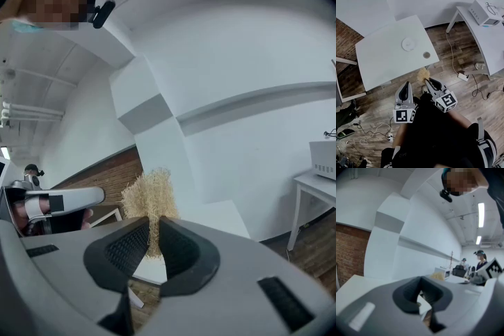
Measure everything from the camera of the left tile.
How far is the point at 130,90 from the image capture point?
630 millimetres

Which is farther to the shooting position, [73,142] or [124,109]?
[73,142]

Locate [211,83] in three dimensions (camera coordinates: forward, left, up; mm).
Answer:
(595, -322, 585)

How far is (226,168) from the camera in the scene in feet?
2.576

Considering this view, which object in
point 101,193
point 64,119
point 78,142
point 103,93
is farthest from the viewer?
point 64,119

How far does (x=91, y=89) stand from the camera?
99.5cm

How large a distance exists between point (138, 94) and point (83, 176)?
160.7 centimetres

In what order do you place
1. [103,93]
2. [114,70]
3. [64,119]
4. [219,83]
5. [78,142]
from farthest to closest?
[64,119], [78,142], [103,93], [114,70], [219,83]

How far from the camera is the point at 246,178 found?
74.6cm

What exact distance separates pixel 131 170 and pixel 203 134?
79.0cm

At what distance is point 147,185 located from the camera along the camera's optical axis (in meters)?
0.116

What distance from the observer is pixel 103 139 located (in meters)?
1.004

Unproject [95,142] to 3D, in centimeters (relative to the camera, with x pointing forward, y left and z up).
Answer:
(105.1, 85.0, 29.5)

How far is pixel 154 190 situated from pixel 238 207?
96.6cm

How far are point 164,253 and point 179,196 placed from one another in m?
0.712

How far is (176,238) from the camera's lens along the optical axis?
0.077 metres

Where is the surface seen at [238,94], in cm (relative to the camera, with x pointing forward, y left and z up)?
(55.5, -48.3, 48.1)

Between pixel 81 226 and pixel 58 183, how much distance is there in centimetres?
285.1

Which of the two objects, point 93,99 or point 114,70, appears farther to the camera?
point 93,99

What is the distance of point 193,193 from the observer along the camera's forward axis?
0.752 meters

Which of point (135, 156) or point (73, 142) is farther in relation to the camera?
point (73, 142)

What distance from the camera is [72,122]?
47.03 inches

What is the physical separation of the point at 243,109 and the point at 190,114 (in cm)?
42.8
